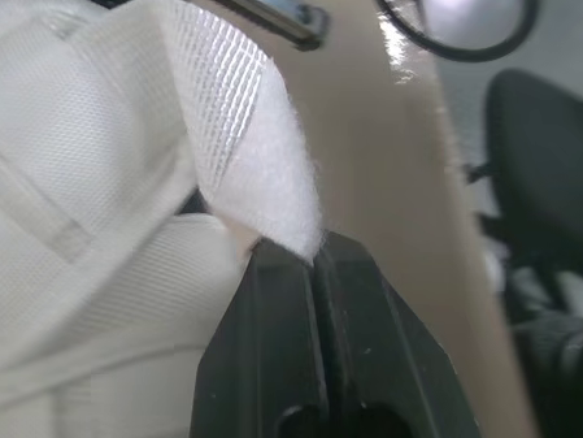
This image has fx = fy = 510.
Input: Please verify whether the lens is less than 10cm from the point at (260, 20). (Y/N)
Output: N
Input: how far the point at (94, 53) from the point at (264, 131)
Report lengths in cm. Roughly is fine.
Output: Approximately 4cm.
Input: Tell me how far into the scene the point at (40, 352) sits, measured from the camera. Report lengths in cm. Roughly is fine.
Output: It's 9cm away.
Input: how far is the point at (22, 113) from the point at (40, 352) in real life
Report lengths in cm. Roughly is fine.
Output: That's roughly 4cm.
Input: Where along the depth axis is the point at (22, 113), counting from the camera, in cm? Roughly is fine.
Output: It's roughly 9cm from the lens.
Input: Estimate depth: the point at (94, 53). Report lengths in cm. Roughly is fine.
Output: Approximately 9cm.
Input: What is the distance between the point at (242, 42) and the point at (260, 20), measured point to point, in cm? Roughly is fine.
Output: Looks like 7cm.
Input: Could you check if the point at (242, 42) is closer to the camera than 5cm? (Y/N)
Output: N
